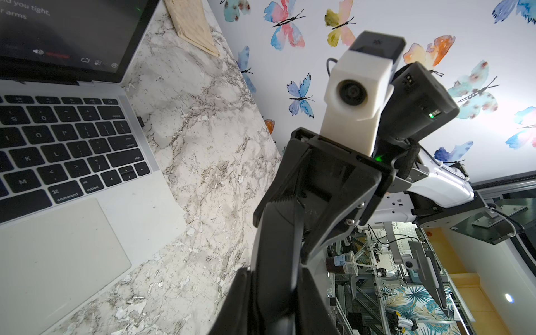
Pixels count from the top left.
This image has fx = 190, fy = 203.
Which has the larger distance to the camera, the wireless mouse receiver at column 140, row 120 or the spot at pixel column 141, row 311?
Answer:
the wireless mouse receiver at column 140, row 120
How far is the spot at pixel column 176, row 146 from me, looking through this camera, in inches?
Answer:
12.9 in
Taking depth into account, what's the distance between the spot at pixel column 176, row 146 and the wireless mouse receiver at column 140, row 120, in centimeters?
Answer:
6.5 cm
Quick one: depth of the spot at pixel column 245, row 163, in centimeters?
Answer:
51.0 cm
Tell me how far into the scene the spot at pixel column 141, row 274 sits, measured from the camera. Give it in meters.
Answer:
0.233 m
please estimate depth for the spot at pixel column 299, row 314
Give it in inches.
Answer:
2.5 in
